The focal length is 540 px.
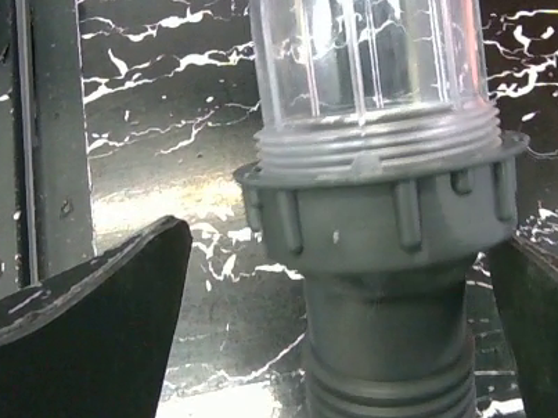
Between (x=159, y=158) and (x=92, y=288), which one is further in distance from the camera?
(x=159, y=158)

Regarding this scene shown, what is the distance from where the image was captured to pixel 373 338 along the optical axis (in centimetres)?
12.3

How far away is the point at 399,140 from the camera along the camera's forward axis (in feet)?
0.346

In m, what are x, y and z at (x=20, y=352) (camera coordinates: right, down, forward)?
(-0.037, 0.021, 0.084)

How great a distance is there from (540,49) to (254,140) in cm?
21.2

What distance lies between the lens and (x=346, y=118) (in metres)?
0.109

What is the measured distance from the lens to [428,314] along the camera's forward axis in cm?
12.1

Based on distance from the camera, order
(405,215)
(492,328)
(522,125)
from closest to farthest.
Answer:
(405,215) < (492,328) < (522,125)

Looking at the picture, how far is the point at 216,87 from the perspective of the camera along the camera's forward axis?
364 mm

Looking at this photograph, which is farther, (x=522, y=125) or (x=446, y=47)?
(x=522, y=125)

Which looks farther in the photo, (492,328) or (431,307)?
(492,328)

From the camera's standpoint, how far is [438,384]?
12.4cm

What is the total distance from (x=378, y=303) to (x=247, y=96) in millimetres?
264

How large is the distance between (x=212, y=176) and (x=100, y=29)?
13.3 cm

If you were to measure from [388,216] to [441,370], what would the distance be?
44 mm

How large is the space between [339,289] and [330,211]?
2.0 centimetres

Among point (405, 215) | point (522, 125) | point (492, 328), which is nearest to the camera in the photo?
point (405, 215)

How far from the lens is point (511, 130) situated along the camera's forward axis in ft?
1.136

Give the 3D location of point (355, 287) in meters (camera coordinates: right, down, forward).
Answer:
(0.017, 0.017, 0.117)

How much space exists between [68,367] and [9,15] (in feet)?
1.179

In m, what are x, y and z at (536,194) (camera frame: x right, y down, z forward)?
(0.167, -0.009, 0.336)

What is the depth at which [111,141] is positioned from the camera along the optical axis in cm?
35.9

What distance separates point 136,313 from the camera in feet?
0.401
